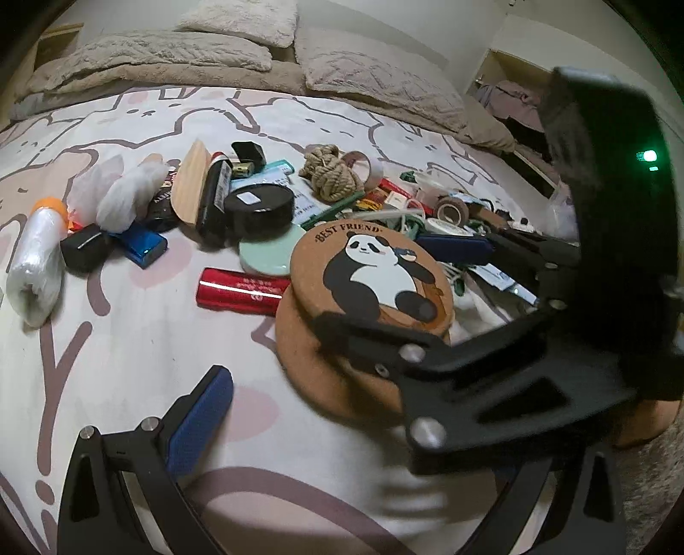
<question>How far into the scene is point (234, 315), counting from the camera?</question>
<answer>Looks like 13.6 centimeters.</answer>
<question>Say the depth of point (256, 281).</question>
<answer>14.5 centimeters, roughly.</answer>
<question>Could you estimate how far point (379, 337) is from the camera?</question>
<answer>It's roughly 8.9 centimeters from the lens.</answer>
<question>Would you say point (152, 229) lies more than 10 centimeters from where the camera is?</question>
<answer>Yes.</answer>
